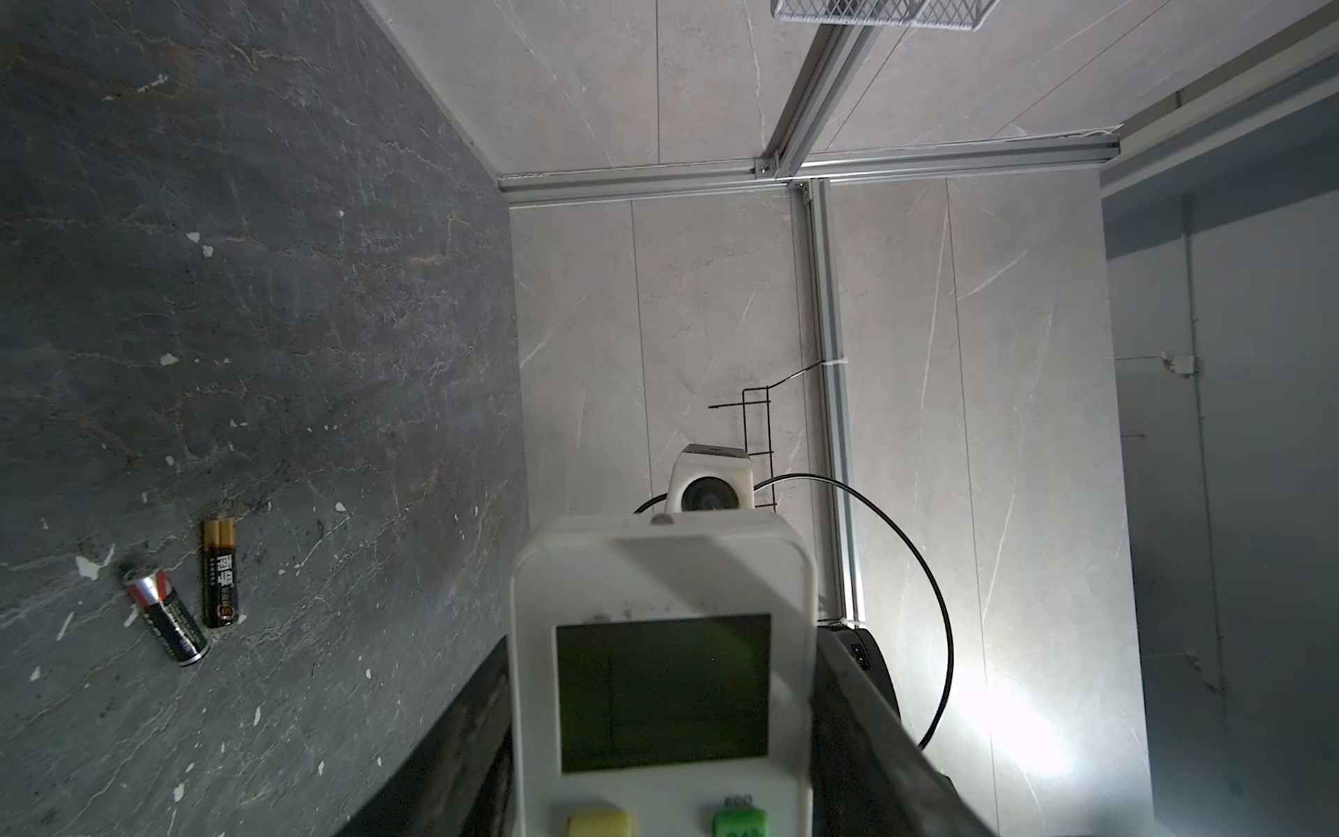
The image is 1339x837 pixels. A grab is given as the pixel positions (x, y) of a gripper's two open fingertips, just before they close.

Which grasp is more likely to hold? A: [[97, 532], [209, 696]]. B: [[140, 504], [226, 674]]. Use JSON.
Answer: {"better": "A", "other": "slips"}

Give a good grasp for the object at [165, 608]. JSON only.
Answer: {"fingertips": [[111, 548], [204, 680]]}

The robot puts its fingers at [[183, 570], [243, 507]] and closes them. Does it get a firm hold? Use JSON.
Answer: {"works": false, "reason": "slips"}

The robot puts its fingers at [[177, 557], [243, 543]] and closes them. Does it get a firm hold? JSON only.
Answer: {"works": true}

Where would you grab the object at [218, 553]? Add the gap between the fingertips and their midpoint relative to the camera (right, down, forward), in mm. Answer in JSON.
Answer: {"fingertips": [[215, 465], [218, 680]], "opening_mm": 87, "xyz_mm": [-199, 72, 206]}

